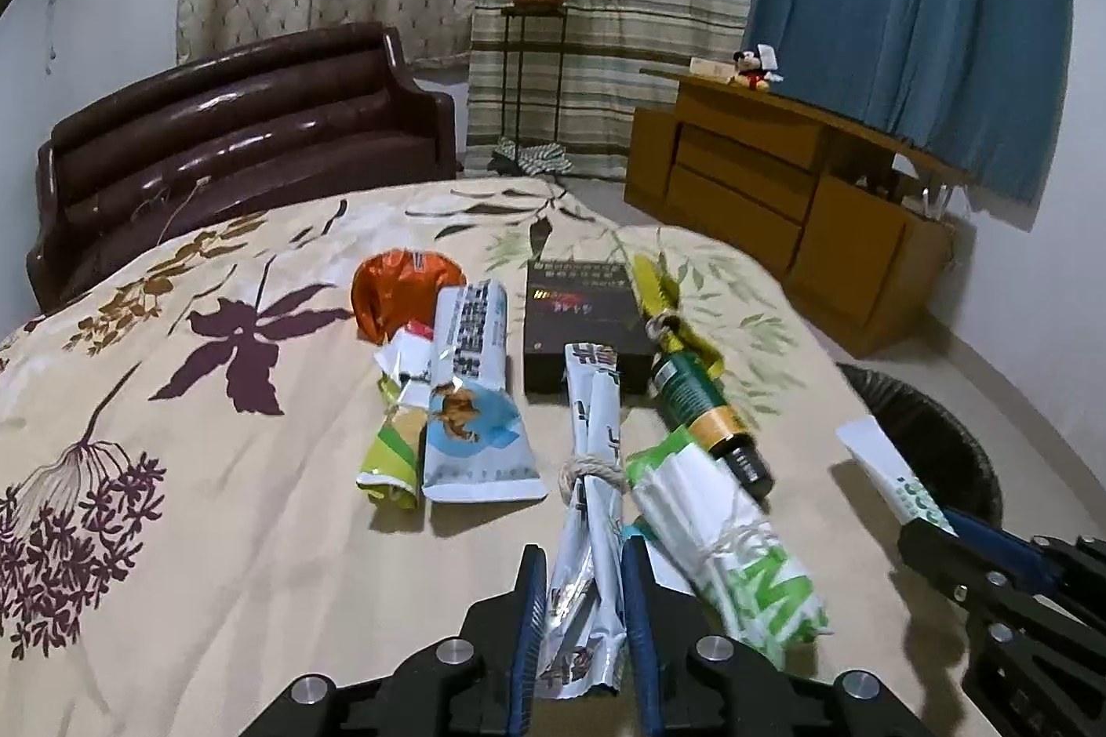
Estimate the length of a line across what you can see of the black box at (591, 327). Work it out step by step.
Real span ≈ 5.2 cm
Endpoints: (524, 327), (644, 327)
Span in the image = 644 - 524 = 120 px
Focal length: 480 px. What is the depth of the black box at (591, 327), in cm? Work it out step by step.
Depth = focal length × real span / span in the image = 480 × 5.2 / 120 = 20.8 cm
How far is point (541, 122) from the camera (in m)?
1.98
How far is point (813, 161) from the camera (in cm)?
114.3
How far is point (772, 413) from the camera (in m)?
0.20
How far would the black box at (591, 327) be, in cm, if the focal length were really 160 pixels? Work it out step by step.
Depth = focal length × real span / span in the image = 160 × 5.2 / 120 = 6.9 cm
